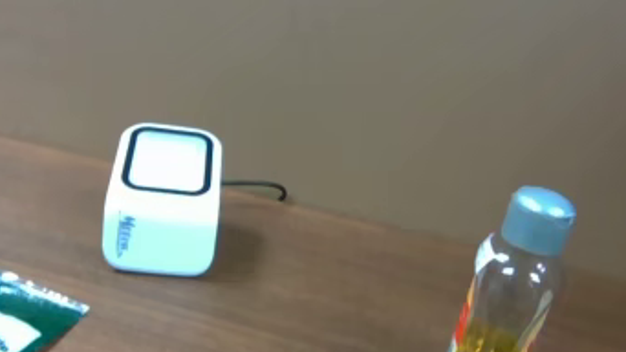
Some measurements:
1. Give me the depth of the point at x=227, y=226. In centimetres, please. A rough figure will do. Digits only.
57
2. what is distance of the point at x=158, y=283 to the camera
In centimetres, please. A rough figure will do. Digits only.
46
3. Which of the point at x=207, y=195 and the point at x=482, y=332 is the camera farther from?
point at x=207, y=195
